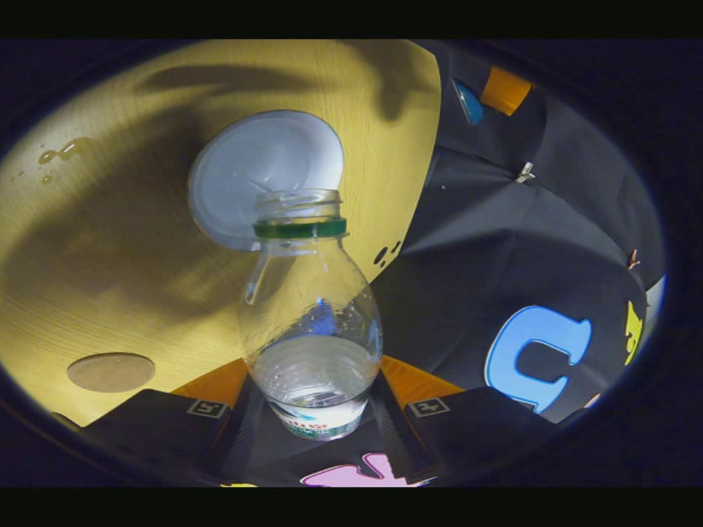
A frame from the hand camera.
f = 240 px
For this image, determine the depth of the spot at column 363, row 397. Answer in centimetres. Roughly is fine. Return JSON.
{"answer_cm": 10}
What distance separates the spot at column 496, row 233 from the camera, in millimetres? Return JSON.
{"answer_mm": 480}
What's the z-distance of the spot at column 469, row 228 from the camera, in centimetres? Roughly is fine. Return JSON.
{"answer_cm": 52}
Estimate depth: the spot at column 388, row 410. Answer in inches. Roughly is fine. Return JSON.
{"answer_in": 3}
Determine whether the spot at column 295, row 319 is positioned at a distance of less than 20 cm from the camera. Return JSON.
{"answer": true}
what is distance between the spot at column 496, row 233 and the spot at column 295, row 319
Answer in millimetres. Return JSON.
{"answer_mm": 552}
